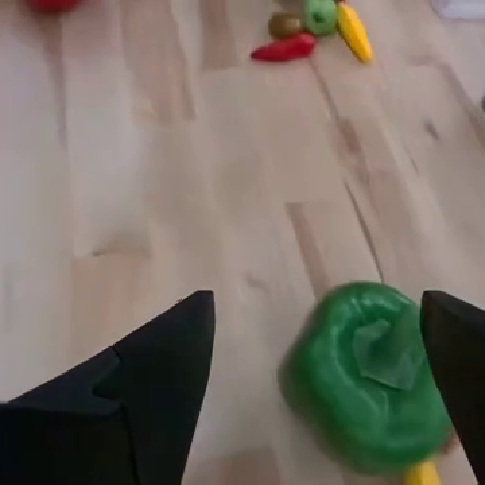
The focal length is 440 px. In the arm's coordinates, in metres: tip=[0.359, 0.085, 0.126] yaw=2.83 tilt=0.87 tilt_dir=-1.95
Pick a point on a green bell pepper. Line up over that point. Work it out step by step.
Green bell pepper: at (364, 371)
Where the gripper would land: (300, 374)
Gap right in the picture ≈ 0.025 m
Gap up in the picture ≈ 0.002 m
Picture right, in the arm's axes = (cos(yaw), sin(yaw)) = (cos(2.83), sin(2.83)) = (-0.952, 0.307)
Picture up, in the arm's axes = (-sin(yaw), cos(yaw)) = (-0.307, -0.952)
Move = gap right · picture right + gap up · picture up = 0.025 · (-0.952, 0.307) + 0.002 · (-0.307, -0.952) = (-0.024, 0.006) m
New position = tip + move = (0.359, 0.085) + (-0.024, 0.006) = (0.335, 0.091) m
Distance to move = √((-0.024)² + 0.006²) = 0.025 m
Lined up to begin with (within 0.02 m)? 0.025 ≥ 0.02, so no
